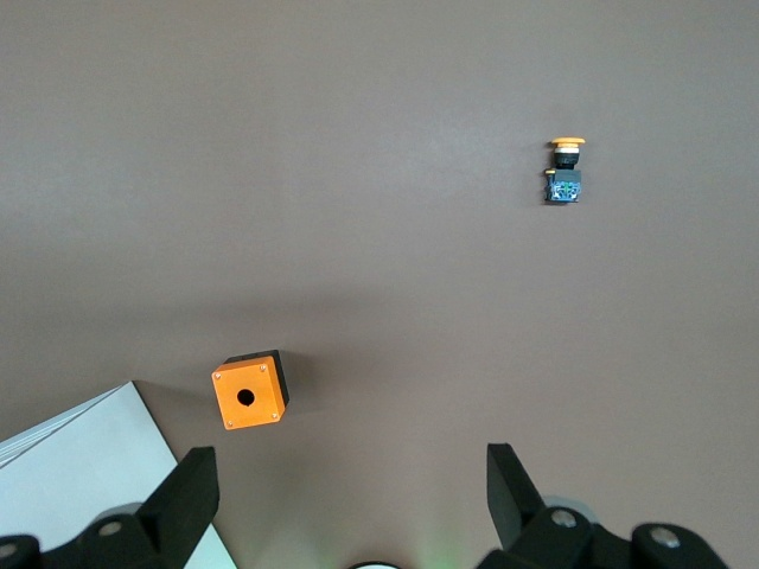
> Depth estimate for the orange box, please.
I'd estimate 57.0 cm.
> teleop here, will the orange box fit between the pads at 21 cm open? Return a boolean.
true
